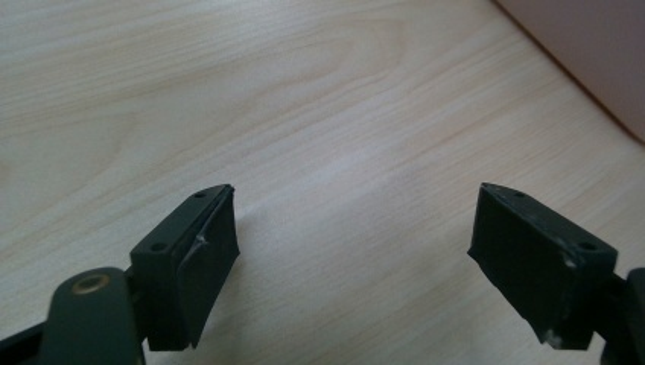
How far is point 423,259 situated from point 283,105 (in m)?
0.080

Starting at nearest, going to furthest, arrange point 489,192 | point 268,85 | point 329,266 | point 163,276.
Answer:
point 163,276
point 489,192
point 329,266
point 268,85

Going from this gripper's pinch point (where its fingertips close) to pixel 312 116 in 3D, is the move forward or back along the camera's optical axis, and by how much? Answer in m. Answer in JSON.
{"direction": "forward", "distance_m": 0.021}

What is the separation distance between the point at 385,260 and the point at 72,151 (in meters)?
0.118

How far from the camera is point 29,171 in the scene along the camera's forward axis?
0.112 metres

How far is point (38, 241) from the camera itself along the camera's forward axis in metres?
0.105

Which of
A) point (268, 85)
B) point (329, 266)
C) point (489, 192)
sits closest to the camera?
point (489, 192)

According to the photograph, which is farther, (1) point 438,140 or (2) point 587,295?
(1) point 438,140

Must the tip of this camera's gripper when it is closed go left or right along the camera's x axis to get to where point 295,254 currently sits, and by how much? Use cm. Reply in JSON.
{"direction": "left", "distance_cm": 1.9}

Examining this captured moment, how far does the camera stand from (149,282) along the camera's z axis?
0.208 feet

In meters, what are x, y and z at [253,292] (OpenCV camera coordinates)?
(-0.023, 0.036, 0.108)

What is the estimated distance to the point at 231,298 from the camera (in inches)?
4.18

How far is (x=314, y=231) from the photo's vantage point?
117 mm

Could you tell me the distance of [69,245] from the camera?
0.346 feet

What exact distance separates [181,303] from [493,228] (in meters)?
0.077

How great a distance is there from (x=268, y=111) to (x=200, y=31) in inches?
1.96

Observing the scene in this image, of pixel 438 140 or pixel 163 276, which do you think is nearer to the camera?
pixel 163 276

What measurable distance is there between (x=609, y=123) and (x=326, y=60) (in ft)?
0.445

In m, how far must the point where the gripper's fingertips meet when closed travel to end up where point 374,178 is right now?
0.020

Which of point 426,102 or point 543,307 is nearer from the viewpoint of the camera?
point 543,307

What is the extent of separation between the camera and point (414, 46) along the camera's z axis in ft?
0.511

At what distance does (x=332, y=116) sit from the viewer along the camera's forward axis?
0.446 ft

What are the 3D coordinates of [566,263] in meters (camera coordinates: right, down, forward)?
(0.048, 0.016, 0.064)

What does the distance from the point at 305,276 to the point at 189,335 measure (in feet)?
0.161

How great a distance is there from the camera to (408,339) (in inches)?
4.29

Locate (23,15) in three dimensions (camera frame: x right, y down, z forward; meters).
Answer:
(-0.122, -0.068, 0.134)

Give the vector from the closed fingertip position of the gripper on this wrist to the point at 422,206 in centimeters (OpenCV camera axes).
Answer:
(2.8, 0.1, 1.3)
